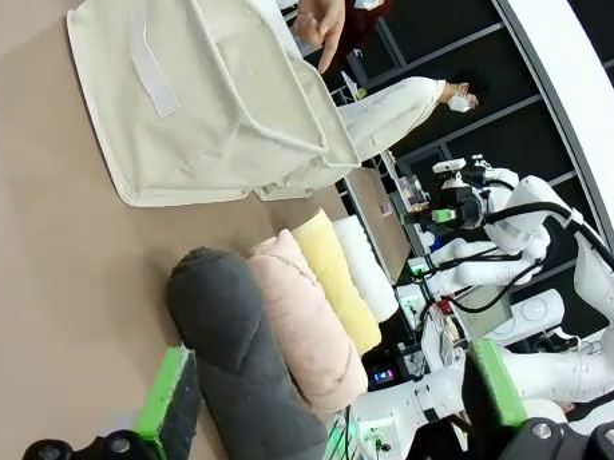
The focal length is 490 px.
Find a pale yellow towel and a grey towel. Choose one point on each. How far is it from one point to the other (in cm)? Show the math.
Pale yellow towel: at (317, 240), depth ≈ 69.1 cm
Grey towel: at (273, 437), depth ≈ 35.5 cm
Offset in the image plane ≈ 14.7 cm
Depth offset = 69.1 − 35.5 = 33.6 cm
Total distance = √(offset in the image plane² + depth offset²) = √(14.7² + 33.6²) = 36.7 cm
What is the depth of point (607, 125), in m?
3.67
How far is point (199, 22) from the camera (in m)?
0.36
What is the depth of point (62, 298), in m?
0.28
